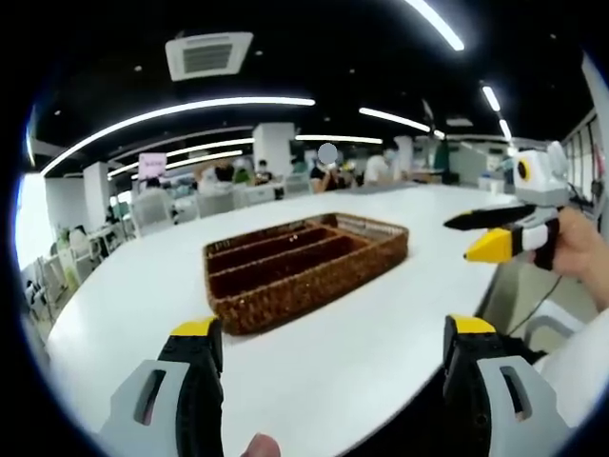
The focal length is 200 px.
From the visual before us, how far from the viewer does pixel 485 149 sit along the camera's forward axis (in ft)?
9.976

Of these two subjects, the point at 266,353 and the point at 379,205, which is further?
the point at 379,205

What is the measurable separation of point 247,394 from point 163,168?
3320mm

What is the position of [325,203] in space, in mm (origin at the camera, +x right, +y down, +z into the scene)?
(13, -147, 963)

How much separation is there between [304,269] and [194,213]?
2115 mm

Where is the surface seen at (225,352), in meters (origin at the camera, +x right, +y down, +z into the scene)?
(-0.106, 0.129, 0.173)

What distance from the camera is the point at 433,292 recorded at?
24.6 centimetres

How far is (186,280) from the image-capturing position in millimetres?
329

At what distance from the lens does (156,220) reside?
5.185ft

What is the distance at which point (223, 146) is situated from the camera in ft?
13.361

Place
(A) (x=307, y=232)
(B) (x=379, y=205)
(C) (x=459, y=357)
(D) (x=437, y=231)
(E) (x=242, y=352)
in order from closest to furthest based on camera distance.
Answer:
1. (C) (x=459, y=357)
2. (E) (x=242, y=352)
3. (A) (x=307, y=232)
4. (D) (x=437, y=231)
5. (B) (x=379, y=205)

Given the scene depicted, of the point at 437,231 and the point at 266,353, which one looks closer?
the point at 266,353

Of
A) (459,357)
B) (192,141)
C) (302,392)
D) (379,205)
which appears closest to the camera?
(459,357)

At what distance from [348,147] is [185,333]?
466.4cm

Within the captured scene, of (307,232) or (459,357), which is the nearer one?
(459,357)

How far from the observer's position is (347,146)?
166.61 inches

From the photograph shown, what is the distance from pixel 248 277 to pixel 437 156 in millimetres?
1863

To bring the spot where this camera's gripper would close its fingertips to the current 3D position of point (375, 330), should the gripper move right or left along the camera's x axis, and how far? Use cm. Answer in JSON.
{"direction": "right", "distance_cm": 6.0}

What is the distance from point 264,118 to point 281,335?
4.515 m

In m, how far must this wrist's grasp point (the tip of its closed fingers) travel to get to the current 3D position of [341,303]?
0.138

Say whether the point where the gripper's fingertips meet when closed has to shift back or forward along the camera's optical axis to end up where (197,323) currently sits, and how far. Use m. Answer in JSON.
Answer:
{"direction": "back", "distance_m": 0.037}

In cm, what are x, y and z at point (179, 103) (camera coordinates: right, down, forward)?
(-248.6, -225.4, 225.2)

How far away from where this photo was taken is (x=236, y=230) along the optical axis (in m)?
0.637

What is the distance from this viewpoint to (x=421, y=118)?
3647 mm

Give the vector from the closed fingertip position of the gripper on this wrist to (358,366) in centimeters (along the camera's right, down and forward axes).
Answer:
(3.5, 7.2, 3.3)

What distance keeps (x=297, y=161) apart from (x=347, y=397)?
13.335ft

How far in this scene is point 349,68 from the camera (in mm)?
2340
